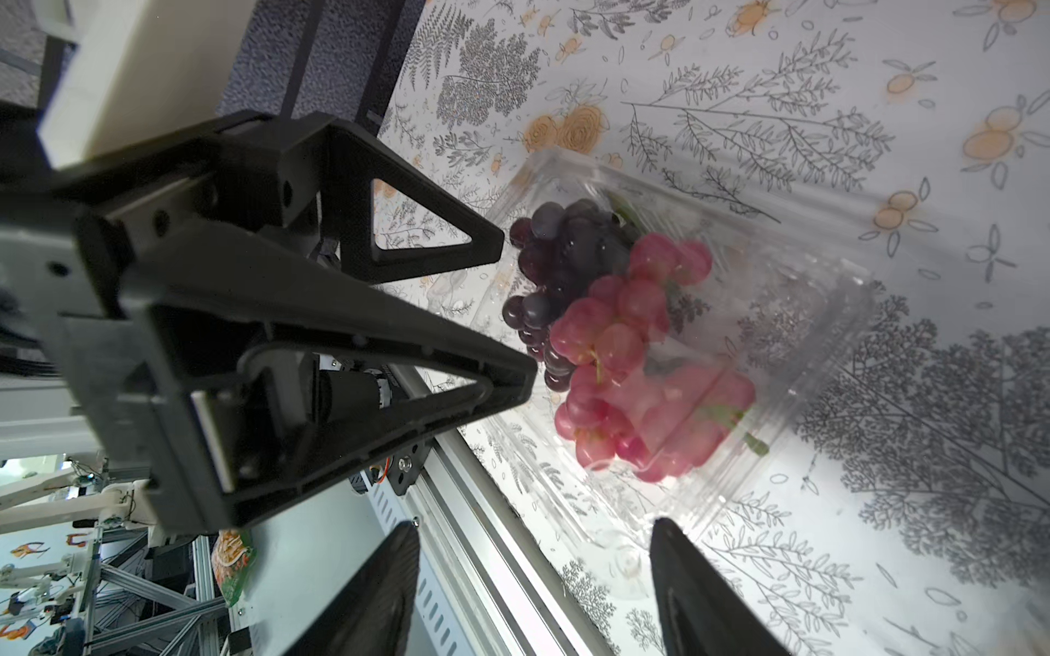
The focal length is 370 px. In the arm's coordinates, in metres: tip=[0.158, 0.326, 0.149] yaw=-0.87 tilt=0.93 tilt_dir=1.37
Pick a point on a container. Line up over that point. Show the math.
Container: at (763, 324)
Going straight down, the gripper lands at: (694, 478)
Gap right in the picture ≈ 0.041 m
Gap up in the picture ≈ 0.073 m
Picture right, in the arm's axes = (cos(yaw), sin(yaw)) = (cos(-0.87), sin(-0.87)) = (0.645, -0.764)
Picture up, in the arm's axes = (-sin(yaw), cos(yaw)) = (0.764, 0.645)
Move = gap right × picture right + gap up × picture up = 0.041 × (0.645, -0.764) + 0.073 × (0.764, 0.645) = (0.082, 0.016) m
New position = tip + move = (0.158, 0.326) + (0.082, 0.016) = (0.240, 0.342) m
Distance to move = √(0.082² + 0.016²) = 0.084 m
Lined up before the move (within 0.02 m)? 0.084 ≥ 0.02, so no
